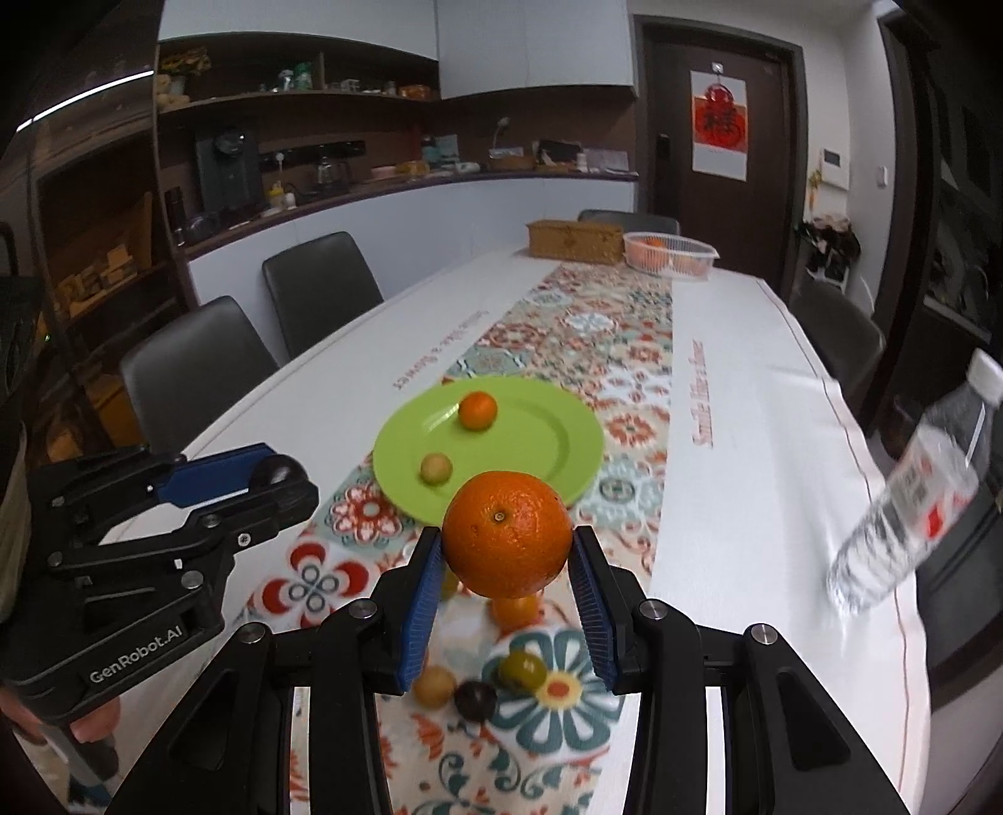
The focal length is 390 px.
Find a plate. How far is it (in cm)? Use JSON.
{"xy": [552, 439], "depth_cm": 38.1}
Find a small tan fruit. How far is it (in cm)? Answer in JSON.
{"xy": [436, 469], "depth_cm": 33.0}
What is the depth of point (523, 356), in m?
0.536
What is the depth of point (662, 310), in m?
0.667
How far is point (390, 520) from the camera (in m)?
0.317
